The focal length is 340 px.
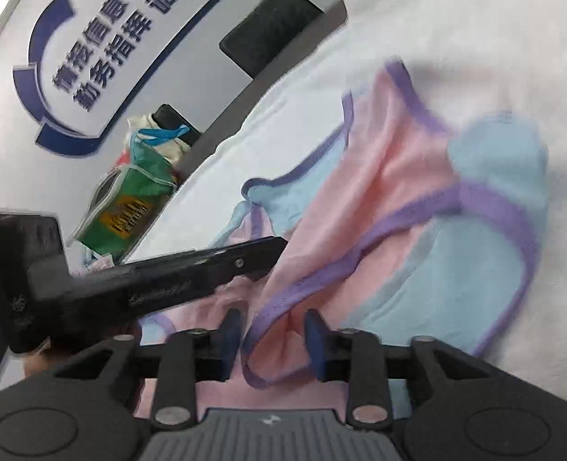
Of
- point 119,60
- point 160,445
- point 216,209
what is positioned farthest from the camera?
point 119,60

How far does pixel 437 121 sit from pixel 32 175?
3314 mm

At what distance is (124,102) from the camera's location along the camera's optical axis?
2.349m

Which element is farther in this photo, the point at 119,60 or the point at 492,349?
the point at 119,60

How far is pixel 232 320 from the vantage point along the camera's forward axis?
0.112 meters

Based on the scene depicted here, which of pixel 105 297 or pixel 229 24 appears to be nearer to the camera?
pixel 105 297

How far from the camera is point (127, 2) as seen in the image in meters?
1.943

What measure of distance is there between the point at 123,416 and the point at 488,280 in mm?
129

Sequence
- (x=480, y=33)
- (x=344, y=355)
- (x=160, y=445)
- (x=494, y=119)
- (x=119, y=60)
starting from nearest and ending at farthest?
(x=160, y=445)
(x=344, y=355)
(x=494, y=119)
(x=480, y=33)
(x=119, y=60)

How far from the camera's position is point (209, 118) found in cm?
253.8

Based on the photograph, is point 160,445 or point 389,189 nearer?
point 160,445

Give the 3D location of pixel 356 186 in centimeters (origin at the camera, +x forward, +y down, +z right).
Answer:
(19.3, -2.6, 4.3)

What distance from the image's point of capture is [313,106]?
15.16 inches

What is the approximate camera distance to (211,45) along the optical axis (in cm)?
226.3

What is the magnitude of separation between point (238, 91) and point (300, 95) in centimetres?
222.8

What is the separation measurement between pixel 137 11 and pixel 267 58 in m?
1.415

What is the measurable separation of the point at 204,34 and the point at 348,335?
267.2 centimetres

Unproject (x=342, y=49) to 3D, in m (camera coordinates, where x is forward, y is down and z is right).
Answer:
(0.430, -0.259, 0.085)

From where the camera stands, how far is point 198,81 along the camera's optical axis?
7.819ft

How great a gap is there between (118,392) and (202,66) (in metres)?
2.673

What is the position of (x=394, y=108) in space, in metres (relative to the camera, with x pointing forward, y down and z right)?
(0.227, -0.089, 0.081)

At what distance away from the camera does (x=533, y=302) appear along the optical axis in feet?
0.319

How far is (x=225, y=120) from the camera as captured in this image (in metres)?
0.838
